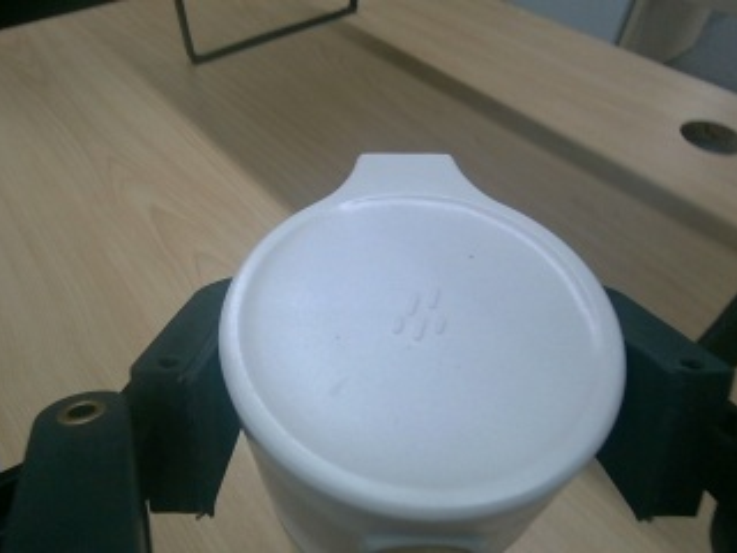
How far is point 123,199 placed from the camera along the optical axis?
0.47 meters

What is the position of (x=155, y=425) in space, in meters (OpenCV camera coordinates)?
(-0.032, 0.022, 0.073)

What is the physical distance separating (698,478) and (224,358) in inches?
2.96

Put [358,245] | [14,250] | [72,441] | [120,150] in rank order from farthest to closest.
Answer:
[120,150] → [14,250] → [358,245] → [72,441]

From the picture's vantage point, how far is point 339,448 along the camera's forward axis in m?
0.07

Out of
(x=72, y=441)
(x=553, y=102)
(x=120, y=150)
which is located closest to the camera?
(x=72, y=441)

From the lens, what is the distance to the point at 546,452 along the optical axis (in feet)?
0.22

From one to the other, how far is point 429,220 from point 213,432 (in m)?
0.05

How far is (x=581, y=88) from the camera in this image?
678 mm

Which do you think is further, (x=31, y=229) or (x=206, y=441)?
(x=31, y=229)

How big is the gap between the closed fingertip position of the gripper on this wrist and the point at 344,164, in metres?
0.44

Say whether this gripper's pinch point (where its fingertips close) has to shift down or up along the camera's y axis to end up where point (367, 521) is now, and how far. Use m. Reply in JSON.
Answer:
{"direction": "down", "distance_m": 0.026}

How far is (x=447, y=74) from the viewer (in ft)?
2.25

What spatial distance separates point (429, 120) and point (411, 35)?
0.25 meters

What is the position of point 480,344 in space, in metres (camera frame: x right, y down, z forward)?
(0.018, 0.011, 0.079)

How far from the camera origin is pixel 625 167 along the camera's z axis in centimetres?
55.6

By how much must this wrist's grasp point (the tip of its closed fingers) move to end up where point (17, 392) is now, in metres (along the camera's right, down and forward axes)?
(-0.244, 0.072, 0.219)

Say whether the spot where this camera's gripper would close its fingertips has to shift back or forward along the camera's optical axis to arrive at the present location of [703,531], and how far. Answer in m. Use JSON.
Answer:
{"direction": "forward", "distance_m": 0.184}

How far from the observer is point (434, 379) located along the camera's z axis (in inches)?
2.96

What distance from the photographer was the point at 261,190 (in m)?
0.49

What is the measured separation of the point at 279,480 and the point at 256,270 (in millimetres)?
35

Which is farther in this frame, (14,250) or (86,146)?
(86,146)

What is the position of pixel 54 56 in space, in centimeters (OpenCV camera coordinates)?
(-42.5, -29.8, 66.4)

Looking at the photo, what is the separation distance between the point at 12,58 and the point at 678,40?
6.703 feet

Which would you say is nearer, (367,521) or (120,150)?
(367,521)

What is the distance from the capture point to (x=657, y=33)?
173.2 cm

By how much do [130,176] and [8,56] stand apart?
0.35m
